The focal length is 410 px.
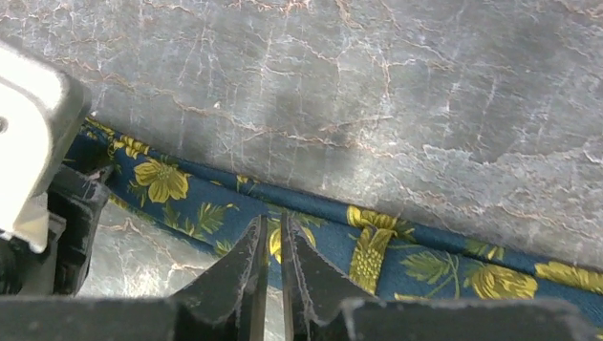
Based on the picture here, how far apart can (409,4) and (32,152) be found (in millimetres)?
165

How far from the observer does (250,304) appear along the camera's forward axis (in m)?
0.089

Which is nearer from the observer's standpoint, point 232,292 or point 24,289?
point 232,292

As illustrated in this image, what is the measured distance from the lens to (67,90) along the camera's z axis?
114mm

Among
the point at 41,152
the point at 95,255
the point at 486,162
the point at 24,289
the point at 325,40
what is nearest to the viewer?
the point at 41,152

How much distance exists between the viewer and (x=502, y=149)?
0.586ft

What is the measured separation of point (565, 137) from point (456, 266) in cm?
6.7

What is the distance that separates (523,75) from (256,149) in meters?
0.130

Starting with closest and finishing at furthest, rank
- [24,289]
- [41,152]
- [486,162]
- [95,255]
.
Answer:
[41,152]
[24,289]
[486,162]
[95,255]

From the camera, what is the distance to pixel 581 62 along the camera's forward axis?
0.546ft

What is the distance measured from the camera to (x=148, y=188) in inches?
9.78

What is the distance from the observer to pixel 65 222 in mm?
166

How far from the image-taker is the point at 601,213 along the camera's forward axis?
16.5cm

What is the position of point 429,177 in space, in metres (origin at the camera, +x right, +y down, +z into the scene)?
(0.058, 0.003, 0.191)

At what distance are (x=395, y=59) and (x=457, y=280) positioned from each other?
101 mm

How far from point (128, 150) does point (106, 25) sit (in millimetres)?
90

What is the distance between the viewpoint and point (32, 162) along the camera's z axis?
114mm

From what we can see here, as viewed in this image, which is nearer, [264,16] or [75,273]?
[75,273]

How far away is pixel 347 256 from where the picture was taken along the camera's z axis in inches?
7.35

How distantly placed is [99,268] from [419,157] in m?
0.232

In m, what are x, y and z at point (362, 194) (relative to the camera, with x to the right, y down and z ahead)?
(0.030, 0.012, 0.204)

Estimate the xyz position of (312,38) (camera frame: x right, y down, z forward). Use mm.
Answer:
(6, -67, 212)

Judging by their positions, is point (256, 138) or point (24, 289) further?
point (256, 138)
